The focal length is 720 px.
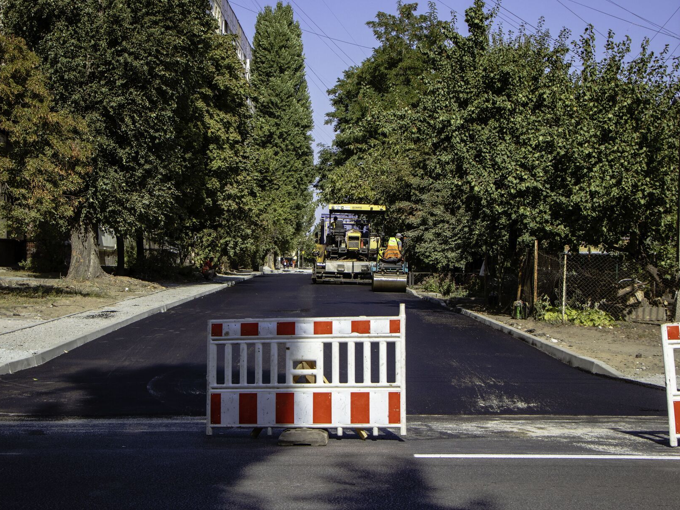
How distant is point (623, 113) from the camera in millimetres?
16721

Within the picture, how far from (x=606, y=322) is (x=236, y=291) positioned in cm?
1883

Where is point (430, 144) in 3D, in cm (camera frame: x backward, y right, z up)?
(-2320, 293, 358)

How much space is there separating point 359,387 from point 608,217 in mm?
12273

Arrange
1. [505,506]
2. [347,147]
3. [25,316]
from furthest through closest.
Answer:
1. [347,147]
2. [25,316]
3. [505,506]

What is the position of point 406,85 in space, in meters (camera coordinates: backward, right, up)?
(-52.75, 4.87, 12.49)

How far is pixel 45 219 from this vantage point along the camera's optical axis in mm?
23518

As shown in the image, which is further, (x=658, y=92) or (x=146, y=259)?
(x=146, y=259)

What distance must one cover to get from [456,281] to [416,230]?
4055 mm

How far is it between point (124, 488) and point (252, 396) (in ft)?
5.81

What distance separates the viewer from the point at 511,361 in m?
12.1

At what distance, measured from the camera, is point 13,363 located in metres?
10.6

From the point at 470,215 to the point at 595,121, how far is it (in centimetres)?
674

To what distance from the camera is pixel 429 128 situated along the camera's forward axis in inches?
830

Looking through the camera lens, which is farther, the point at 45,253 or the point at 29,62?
the point at 45,253

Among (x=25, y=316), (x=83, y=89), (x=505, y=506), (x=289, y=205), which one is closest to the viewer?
(x=505, y=506)

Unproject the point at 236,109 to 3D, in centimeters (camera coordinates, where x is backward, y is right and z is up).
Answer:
(-3705, -536, 753)

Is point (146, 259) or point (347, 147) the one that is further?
point (347, 147)

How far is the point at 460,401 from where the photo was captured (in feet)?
29.1

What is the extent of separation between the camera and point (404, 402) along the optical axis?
6.66 meters

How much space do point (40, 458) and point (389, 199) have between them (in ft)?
104

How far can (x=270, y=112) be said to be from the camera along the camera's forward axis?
6790cm

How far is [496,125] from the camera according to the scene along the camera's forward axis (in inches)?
747
